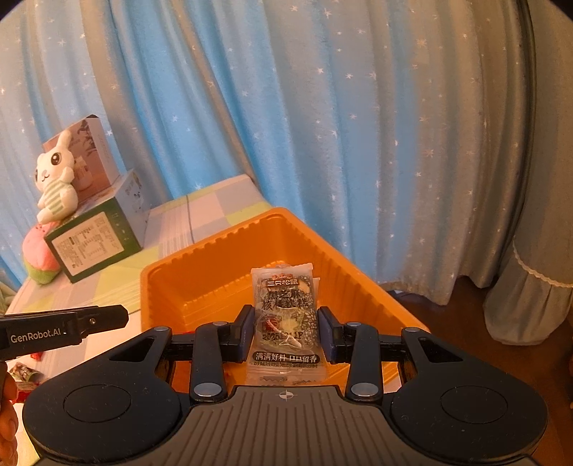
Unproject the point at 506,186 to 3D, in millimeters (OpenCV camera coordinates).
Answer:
(863, -238, 762)

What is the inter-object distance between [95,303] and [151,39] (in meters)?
0.70

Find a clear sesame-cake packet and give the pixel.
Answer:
(285,305)

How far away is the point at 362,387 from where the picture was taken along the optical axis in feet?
0.18

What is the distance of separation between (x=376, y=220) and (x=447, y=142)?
39.0 cm

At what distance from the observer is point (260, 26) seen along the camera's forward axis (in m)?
0.54

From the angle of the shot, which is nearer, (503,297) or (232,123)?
(232,123)

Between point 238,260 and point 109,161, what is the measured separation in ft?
1.63

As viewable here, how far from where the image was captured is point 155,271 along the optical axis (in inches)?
12.86

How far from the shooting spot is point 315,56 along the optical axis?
0.57m

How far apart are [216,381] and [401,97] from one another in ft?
2.82

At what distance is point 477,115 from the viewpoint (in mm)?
592

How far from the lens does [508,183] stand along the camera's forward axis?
2.463ft

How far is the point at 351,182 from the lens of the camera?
82.3 centimetres

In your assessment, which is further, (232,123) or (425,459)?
(232,123)

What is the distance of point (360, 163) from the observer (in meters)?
0.79

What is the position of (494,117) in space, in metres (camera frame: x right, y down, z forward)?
(0.739, -0.461, 0.649)

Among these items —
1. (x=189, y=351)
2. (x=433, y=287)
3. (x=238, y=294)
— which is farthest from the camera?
(x=433, y=287)
